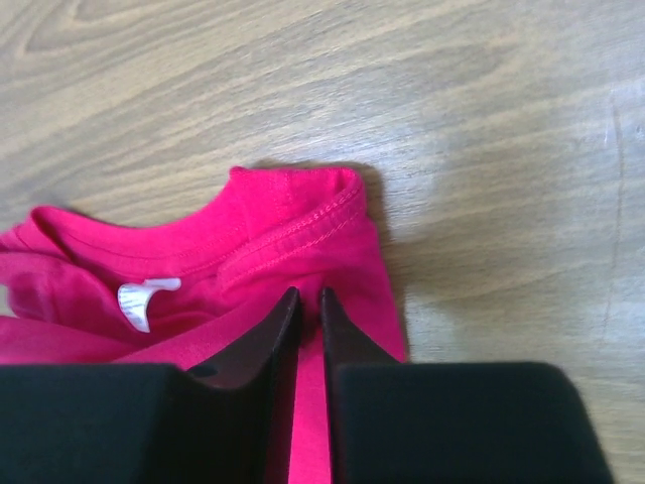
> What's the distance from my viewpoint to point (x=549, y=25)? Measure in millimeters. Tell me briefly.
Around 116 millimeters.
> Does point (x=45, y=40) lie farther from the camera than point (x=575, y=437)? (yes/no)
Yes.
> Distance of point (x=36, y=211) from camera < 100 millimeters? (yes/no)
No.
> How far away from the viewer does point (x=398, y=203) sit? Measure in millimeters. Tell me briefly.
Approximately 150 millimeters.
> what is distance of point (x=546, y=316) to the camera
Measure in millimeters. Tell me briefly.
About 138 millimeters.
